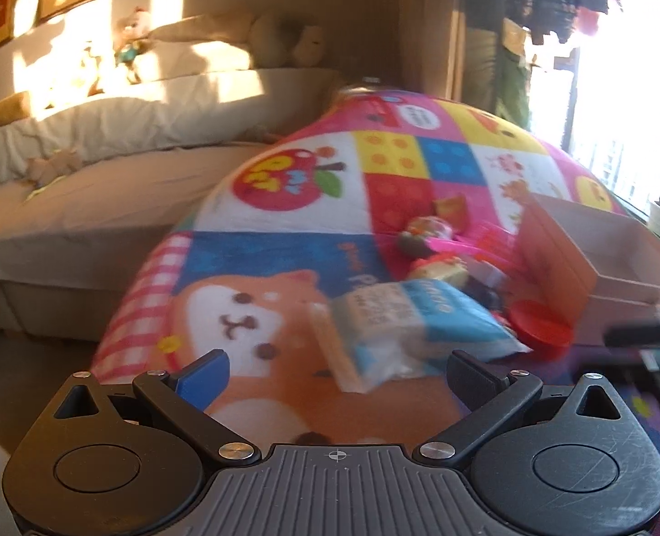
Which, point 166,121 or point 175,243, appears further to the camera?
point 166,121

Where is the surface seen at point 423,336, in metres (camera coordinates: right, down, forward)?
(0.054, 0.040, 0.193)

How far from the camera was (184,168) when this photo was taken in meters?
0.837

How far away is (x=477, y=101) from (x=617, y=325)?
3.588 feet

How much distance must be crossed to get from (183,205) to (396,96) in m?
0.484

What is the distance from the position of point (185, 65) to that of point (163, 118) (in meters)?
0.210

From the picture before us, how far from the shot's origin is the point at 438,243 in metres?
0.279

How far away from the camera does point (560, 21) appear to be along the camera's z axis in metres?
1.132

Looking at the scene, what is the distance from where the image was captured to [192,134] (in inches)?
42.50

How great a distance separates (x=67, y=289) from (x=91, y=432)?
2.918 ft

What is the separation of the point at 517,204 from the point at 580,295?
10.66 inches

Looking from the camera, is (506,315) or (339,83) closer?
(506,315)

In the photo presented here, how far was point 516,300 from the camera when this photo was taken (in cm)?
26.6

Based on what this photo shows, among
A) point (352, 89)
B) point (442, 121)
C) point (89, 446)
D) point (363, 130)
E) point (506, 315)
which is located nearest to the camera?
point (89, 446)

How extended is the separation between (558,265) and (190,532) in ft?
1.070

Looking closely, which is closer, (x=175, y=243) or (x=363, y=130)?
(x=175, y=243)

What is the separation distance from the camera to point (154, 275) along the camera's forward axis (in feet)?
0.943

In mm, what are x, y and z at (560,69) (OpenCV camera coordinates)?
(1890, -1647, 1973)

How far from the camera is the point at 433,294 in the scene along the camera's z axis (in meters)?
0.221

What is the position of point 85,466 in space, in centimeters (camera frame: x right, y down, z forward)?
(-4.8, 3.9, 4.6)

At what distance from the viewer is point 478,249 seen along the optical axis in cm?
29.4

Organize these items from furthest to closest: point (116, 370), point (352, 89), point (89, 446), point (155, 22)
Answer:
point (155, 22) → point (352, 89) → point (116, 370) → point (89, 446)

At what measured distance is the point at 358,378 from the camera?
0.664 feet
